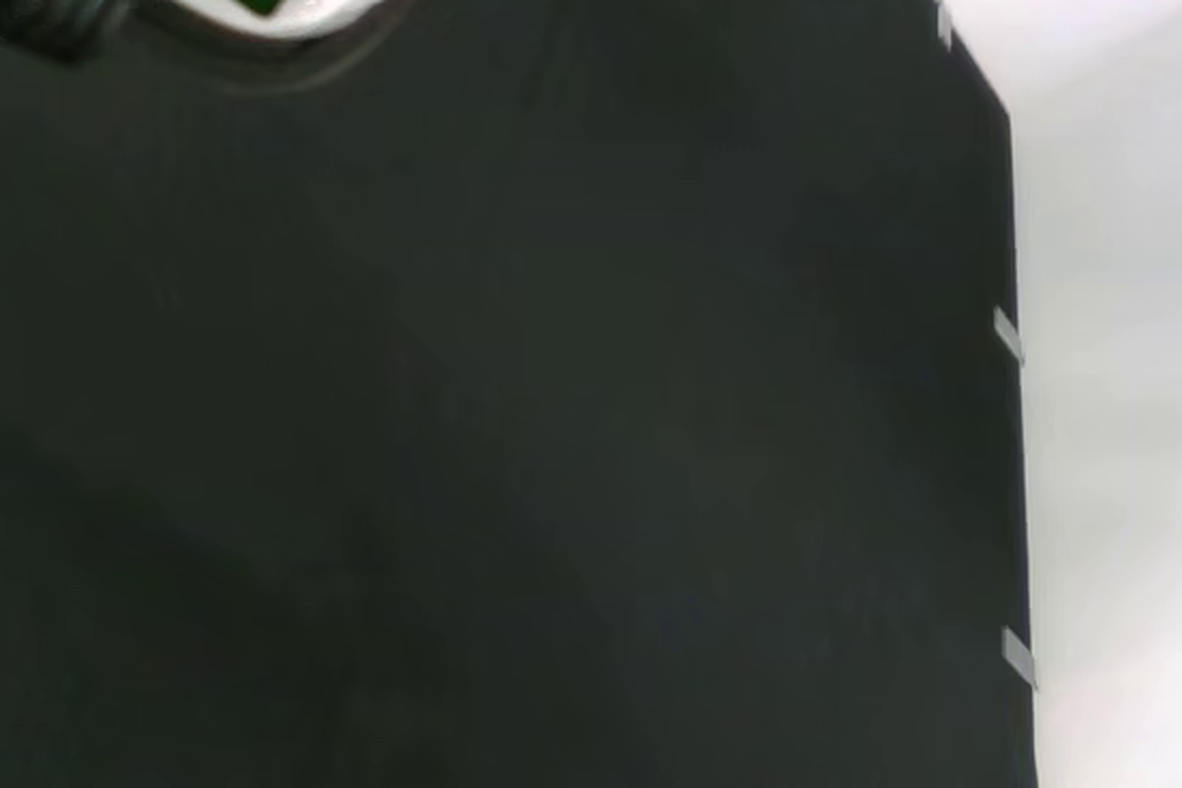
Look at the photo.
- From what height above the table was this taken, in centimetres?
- 29.5 centimeters.
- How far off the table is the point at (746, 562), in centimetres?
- 0.0 centimeters.
